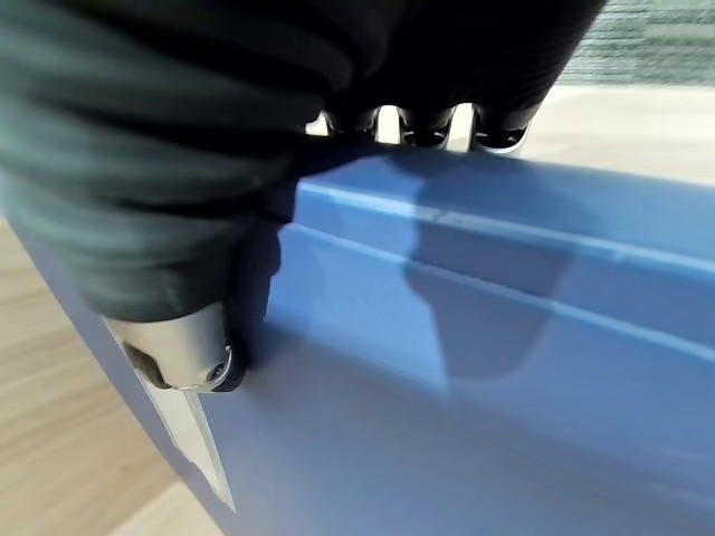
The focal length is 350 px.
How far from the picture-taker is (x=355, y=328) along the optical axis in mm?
75

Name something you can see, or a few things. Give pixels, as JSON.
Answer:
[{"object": "blue plastic folder", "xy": [503, 357]}]

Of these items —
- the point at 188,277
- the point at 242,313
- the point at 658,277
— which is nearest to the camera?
the point at 658,277

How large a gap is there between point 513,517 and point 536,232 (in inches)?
2.64

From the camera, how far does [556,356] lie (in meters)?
0.057

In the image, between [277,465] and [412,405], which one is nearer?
[412,405]

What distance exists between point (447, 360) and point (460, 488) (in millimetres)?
38

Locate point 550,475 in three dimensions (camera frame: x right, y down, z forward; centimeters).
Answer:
(4.0, 3.6, 6.7)

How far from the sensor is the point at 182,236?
0.210ft

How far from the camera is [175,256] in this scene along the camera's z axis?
6.6cm

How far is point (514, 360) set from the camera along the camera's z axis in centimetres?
6.0

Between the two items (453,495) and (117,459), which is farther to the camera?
(117,459)

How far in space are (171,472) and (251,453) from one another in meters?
0.264

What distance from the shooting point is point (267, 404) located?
0.358 feet

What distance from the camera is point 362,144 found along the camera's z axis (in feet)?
0.262

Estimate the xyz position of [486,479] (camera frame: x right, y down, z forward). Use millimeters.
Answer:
(31, 42, 77)

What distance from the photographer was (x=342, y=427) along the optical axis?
0.308 ft

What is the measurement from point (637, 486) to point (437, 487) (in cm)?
4.1
